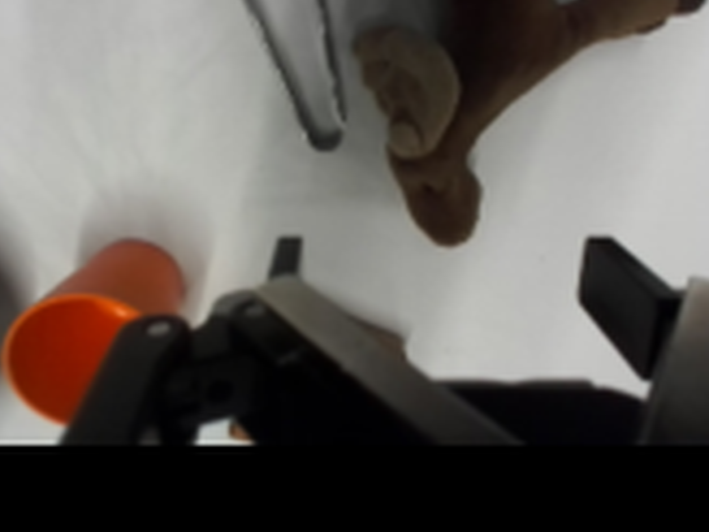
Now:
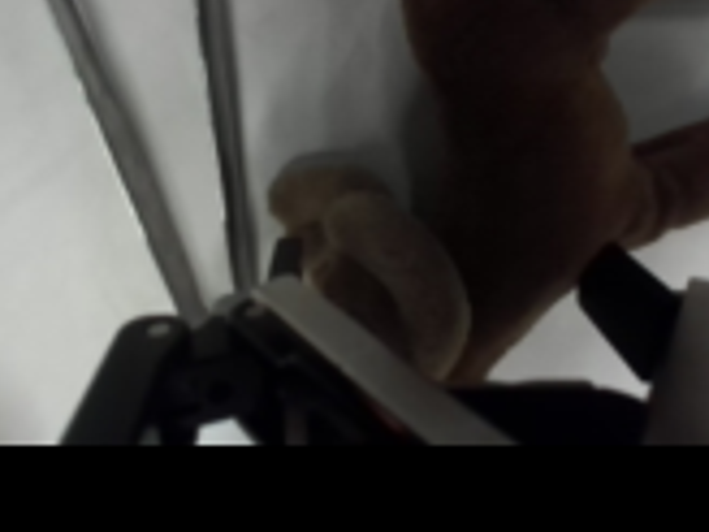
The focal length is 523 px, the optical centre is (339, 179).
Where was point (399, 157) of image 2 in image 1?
[423, 23]
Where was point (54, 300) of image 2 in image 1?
[216, 139]
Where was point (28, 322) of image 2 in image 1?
[200, 155]
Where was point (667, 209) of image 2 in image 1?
[577, 33]
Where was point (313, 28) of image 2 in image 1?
out of view
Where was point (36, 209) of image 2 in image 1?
[203, 80]
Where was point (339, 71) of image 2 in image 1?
out of view
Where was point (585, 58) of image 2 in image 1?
out of view
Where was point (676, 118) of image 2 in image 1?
out of view
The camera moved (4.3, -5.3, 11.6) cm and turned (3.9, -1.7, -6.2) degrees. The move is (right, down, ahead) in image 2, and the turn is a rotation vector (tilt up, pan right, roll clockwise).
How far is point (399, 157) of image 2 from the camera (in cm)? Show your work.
In image 1: (423, 23)
Lens distortion: small
Corrected for the turn = (423, 23) rotated by (-3.9, 1.7, 6.2) degrees = (452, 71)
Parallax in y = 71 - 157 = -86 px
Pixels from centre = 71 - 179 = -108 px
Depth = (focal length × move down - pixels from centre × move ahead) / parallax = (523 × (-5.3) - (-108) × 11.6) / (-86) = (-2771.9 - (-1252.8)) / (-86) = -1519.1 / (-86) = 17.7 cm
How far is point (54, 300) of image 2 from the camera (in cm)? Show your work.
In image 1: (216, 139)
Lens distortion: small
Corrected for the turn = (216, 139) rotated by (-3.9, 1.7, 6.2) degrees = (236, 163)
Parallax in x = 236 - 54 = 182 px
Pixels from centre = 236 - 339 = -103 px
Depth = (focal length × move right - pixels from centre × move ahead) / parallax = (523 × 4.3 - (-103) × 11.6) / 182 = (2248.9 - (-1194.8)) / 182 = 3443.7 / 182 = 18.9 cm
